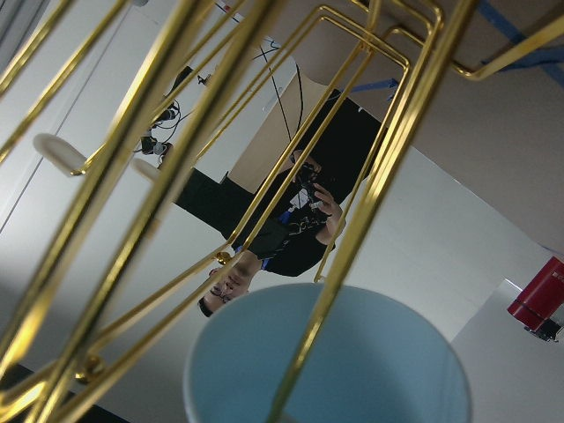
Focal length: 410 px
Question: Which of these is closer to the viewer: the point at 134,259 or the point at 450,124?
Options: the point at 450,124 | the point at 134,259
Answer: the point at 134,259

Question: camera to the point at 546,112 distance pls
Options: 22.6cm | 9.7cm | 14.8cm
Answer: 22.6cm

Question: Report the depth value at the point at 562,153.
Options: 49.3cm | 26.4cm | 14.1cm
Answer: 26.4cm

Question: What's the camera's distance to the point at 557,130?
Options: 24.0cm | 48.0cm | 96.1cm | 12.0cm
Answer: 24.0cm

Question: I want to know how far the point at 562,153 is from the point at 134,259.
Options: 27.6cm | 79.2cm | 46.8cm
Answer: 27.6cm

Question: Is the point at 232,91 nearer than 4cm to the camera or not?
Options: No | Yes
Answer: No

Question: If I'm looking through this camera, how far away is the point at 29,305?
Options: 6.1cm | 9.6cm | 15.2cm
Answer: 9.6cm

